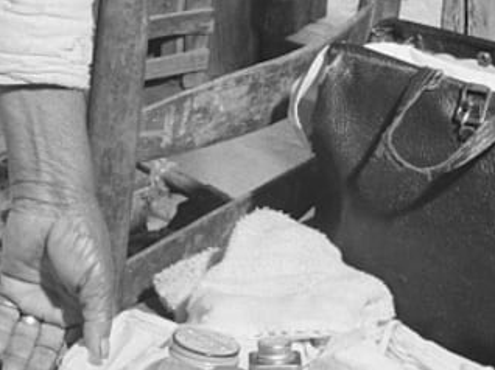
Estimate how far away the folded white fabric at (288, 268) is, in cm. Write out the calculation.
Opposite edges: (156, 296), (381, 282)
Physical size ≈ 28.1 cm
Apparent size = √((381 − 156)² + (296 − 282)²) = 225 px
Focal length ≈ 1990 px
Depth = focal length × physical size / apparent size = 1990 × 28.1 / 225 = 248.5 cm
